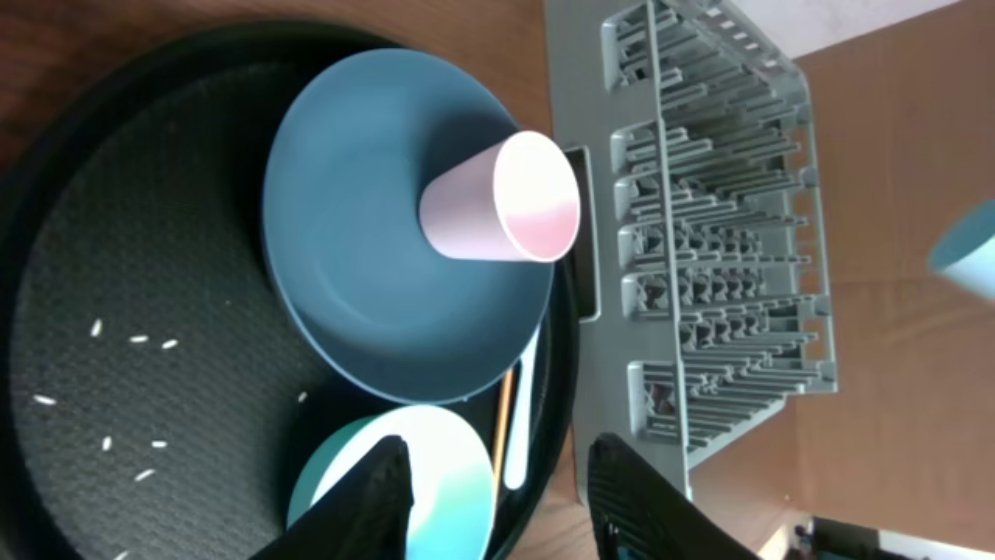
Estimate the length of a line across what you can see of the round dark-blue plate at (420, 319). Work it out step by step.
Real size ≈ 19.3 cm
Edge pixels: (357, 55), (445, 402)
Apparent size = sqrt((445 - 357)^2 + (402 - 55)^2) = 358 px
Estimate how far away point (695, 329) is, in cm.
57.7
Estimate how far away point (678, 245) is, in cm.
57.3
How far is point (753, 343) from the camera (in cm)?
70.2
